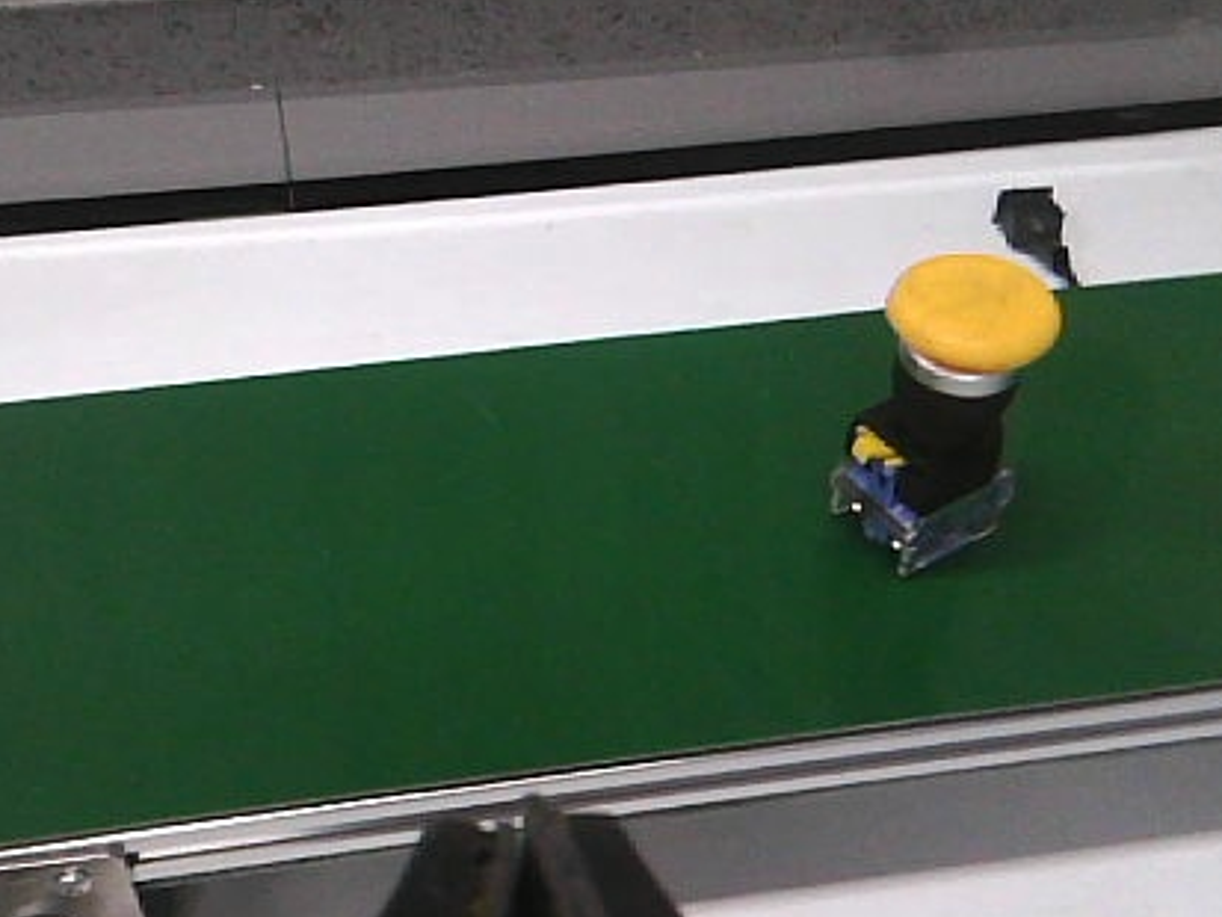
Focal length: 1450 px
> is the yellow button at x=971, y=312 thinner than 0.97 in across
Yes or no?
no
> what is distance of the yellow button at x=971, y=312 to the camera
Close to 0.329 m.
